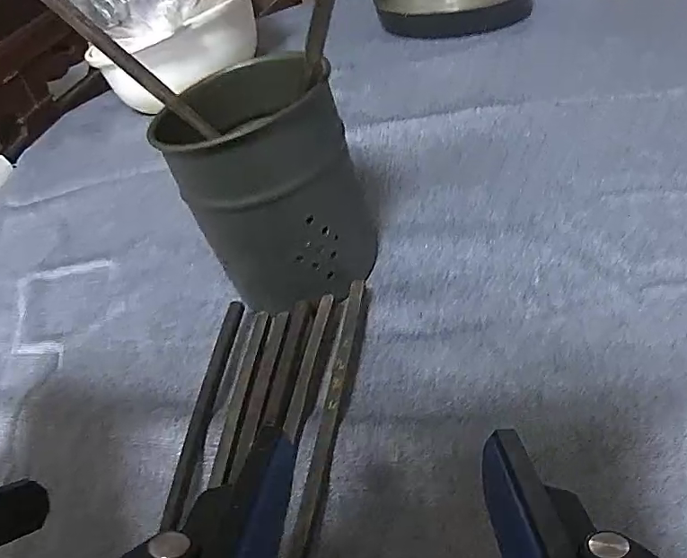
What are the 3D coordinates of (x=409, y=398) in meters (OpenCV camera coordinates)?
(0.026, 0.048, 0.218)

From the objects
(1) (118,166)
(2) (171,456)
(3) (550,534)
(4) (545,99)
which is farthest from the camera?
(1) (118,166)

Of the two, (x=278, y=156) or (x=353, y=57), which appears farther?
(x=353, y=57)

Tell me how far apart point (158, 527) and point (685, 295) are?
0.253 meters

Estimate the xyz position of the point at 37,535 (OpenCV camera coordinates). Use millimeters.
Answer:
(-153, 123, 220)

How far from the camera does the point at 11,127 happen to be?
58.0 cm

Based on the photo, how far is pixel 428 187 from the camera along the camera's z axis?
311 mm

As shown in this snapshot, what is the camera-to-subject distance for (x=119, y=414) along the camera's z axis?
26.0 cm

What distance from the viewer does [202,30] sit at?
18.29 inches

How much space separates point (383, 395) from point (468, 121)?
20.9 cm

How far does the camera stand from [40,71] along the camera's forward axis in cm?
60.6

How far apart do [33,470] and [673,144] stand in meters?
0.412

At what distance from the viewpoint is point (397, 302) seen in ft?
0.843

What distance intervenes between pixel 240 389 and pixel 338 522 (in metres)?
0.075

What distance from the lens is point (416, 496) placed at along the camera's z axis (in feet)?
0.614

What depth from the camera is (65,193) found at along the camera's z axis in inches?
17.57

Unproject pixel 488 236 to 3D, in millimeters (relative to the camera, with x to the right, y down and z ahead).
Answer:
(72, -22, 272)

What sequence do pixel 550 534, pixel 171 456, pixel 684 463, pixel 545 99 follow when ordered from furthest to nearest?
1. pixel 545 99
2. pixel 171 456
3. pixel 684 463
4. pixel 550 534

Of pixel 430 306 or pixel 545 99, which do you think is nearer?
pixel 430 306

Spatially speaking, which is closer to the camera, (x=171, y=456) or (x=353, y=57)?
(x=171, y=456)

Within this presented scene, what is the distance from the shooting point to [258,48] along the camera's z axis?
0.570 meters

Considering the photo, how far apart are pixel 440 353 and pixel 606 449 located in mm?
81

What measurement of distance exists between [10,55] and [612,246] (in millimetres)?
681
